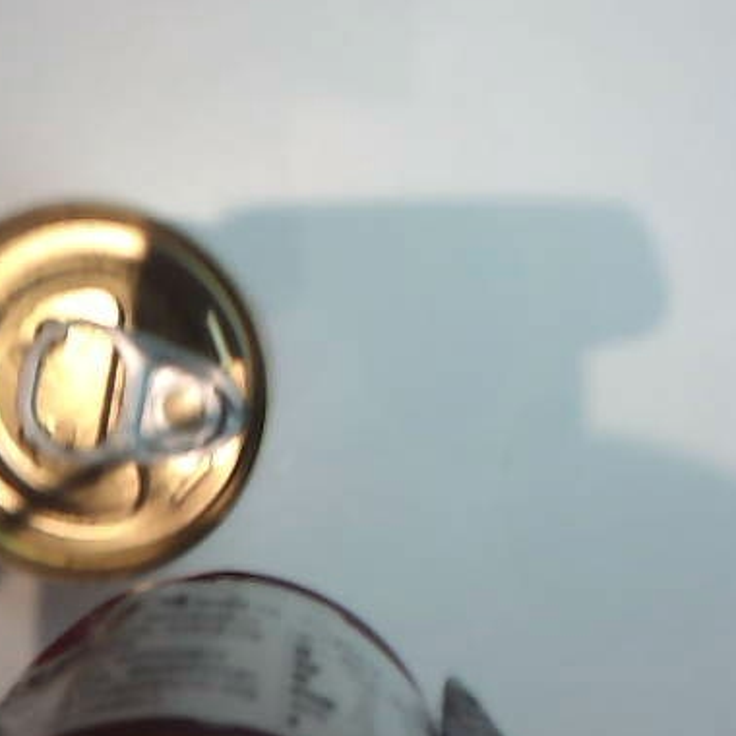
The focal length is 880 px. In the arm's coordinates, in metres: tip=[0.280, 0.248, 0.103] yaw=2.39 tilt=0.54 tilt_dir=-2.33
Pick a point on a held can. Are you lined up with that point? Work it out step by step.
Held can: pixel (202, 686)
Going straight down, the gripper lands at: (209, 696)
Error right in the image ≈ 0.001 m
Error up in the image ≈ 0.009 m
Image right, in the arm's axes = (cos(yaw), sin(yaw)) = (cos(2.39), sin(2.39)) = (-0.731, 0.683)
Image up, in the arm's axes = (-sin(yaw), cos(yaw)) = (-0.683, -0.731)
Move = error right × image right + error up × image up = 0.001 × (-0.731, 0.683) + 0.009 × (-0.683, -0.731) = (-0.007, -0.006) m
New position = tip + move = (0.280, 0.248) + (-0.007, -0.006) = (0.273, 0.242) m
Distance to move = √((-0.007)² + (-0.006)²) = 0.009 m
Lined up (within 0.02 m)? 0.009 < 0.02, so yes
